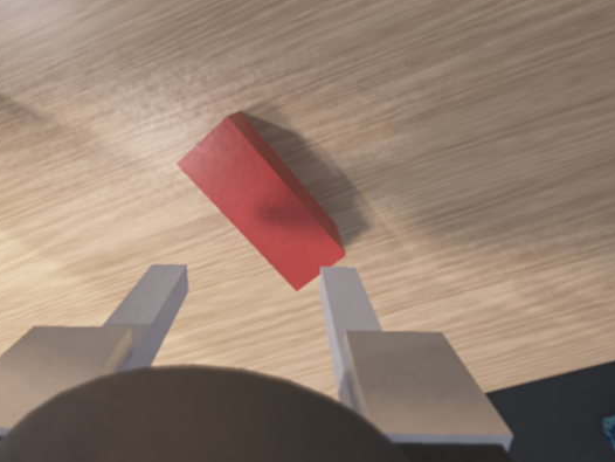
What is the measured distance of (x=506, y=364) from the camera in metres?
0.322

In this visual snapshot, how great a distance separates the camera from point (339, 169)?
26.4 centimetres

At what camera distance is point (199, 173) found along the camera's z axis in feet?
0.676

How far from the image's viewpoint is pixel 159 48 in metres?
0.235

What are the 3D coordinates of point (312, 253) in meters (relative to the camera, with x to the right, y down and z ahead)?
(0.002, 0.013, 0.224)

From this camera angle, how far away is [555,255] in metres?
0.291

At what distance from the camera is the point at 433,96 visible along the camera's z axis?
25.2cm

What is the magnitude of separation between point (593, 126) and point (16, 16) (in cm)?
35.2

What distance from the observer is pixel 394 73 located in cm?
24.6

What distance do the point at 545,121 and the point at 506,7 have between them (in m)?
0.071

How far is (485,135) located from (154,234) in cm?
22.7

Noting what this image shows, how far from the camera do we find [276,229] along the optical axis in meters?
0.218

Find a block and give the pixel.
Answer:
(263, 200)

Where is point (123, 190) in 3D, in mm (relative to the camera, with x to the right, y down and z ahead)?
(-124, -27, 262)

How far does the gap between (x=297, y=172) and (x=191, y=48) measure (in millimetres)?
97
